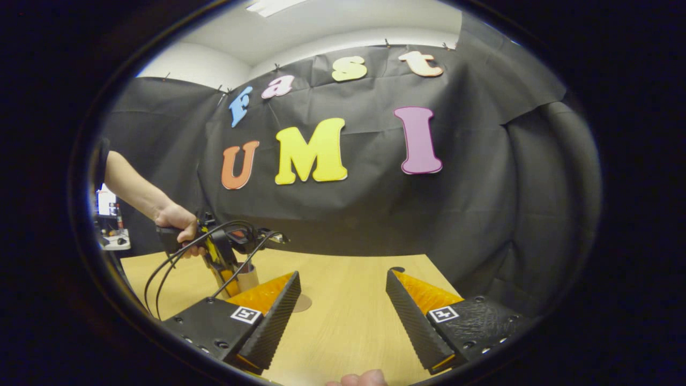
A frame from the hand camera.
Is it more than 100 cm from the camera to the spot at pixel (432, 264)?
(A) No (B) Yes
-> (A) No
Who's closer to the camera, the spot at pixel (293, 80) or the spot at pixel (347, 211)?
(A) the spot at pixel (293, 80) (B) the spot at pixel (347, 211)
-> (B) the spot at pixel (347, 211)
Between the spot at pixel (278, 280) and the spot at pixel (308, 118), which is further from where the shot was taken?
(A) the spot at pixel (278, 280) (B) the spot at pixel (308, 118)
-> (B) the spot at pixel (308, 118)
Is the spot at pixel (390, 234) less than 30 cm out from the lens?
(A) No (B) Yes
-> (A) No
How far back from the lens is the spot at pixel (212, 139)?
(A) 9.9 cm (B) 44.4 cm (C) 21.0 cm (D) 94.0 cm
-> (D) 94.0 cm
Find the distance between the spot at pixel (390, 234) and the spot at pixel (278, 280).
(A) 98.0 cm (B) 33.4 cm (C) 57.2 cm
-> (C) 57.2 cm
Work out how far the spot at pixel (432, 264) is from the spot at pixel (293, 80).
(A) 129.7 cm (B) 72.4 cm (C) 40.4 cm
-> (A) 129.7 cm
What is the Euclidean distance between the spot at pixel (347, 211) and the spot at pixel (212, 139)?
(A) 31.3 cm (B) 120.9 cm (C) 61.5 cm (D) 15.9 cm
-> (B) 120.9 cm
